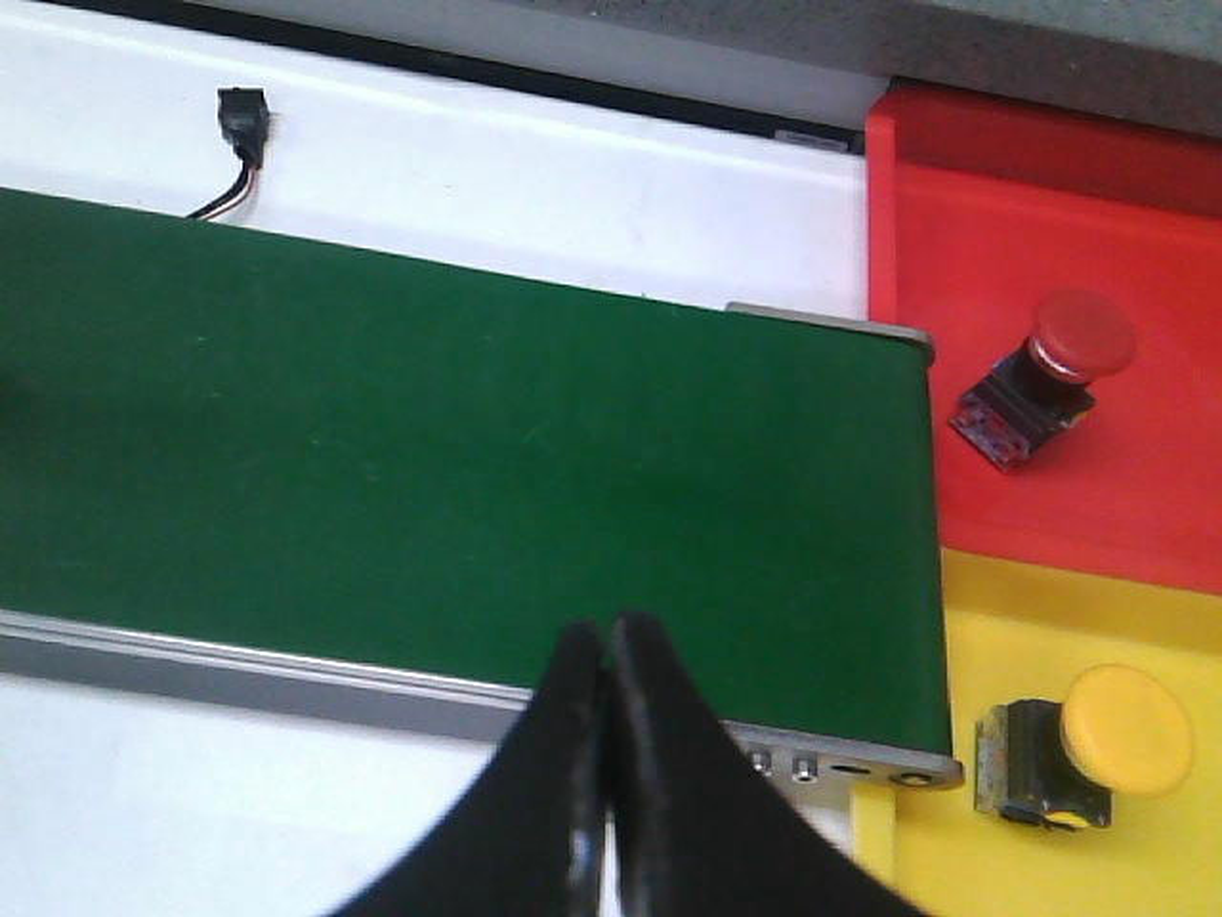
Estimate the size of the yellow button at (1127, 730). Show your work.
Real size: about 3.7 cm
Opposite edges: (1062, 730), (1190, 730)
Size in the image = 1190 - 1062 = 128 px
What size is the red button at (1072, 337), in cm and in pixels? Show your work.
Real size: about 3.7 cm
Opposite edges: (1032, 337), (1135, 337)
Size in the image = 1135 - 1032 = 103 px
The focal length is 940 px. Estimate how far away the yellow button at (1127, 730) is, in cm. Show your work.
Distance from the camera = focal length * real size / size in the image = 940 * 3.7 / 128 = 27.2 cm
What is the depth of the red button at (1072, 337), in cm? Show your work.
Distance from the camera = focal length * real size / size in the image = 940 * 3.7 / 103 = 33.8 cm
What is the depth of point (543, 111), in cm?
48.6
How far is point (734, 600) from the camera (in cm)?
28.9
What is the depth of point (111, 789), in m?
0.308
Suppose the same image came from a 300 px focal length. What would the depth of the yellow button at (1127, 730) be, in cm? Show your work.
Distance from the camera = focal length * real size / size in the image = 300 * 3.7 / 128 = 8.7 cm
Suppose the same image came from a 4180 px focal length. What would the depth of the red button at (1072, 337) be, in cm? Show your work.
Distance from the camera = focal length * real size / size in the image = 4180 * 3.7 / 103 = 150.2 cm
